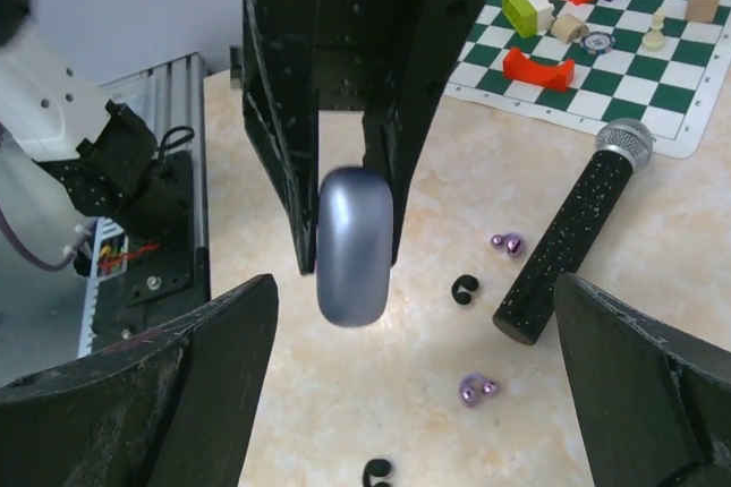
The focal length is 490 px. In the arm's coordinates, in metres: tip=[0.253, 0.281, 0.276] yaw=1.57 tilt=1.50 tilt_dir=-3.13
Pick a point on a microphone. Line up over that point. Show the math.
Microphone: at (625, 138)
Spot straight below the gripper: (476, 455)
Error right in the image ≈ 0.151 m
Error up in the image ≈ 0.242 m
Image right, in the arm's axes = (cos(yaw), sin(yaw)) = (cos(1.57), sin(1.57)) = (0.001, 1.000)
Image up, in the arm's axes = (-sin(yaw), cos(yaw)) = (-1.000, 0.001)
Move = error right × image right + error up × image up = 0.151 × (0.001, 1.000) + 0.242 × (-1.000, 0.001) = (-0.242, 0.151) m
Target = tip + move = (0.253, 0.281) + (-0.242, 0.151) = (0.011, 0.432) m
Distance to move = √((-0.242)² + 0.151²) = 0.285 m
Already lined up (within 0.02 m)? 0.285 ≥ 0.02, so no
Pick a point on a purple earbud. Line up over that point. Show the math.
Purple earbud: at (474, 379)
Spot straight below the gripper: (476, 455)
Error right in the image ≈ 0.002 m
Error up in the image ≈ 0.055 m
Image right, in the arm's axes = (cos(yaw), sin(yaw)) = (cos(1.57), sin(1.57)) = (0.001, 1.000)
Image up, in the arm's axes = (-sin(yaw), cos(yaw)) = (-1.000, 0.001)
Move = error right × image right + error up × image up = 0.002 × (0.001, 1.000) + 0.055 × (-1.000, 0.001) = (-0.055, 0.002) m
Target = tip + move = (0.253, 0.281) + (-0.055, 0.002) = (0.198, 0.283) m
Distance to move = √((-0.055)² + 0.002²) = 0.055 m
Already lined up (within 0.02 m)? 0.055 ≥ 0.02, so no
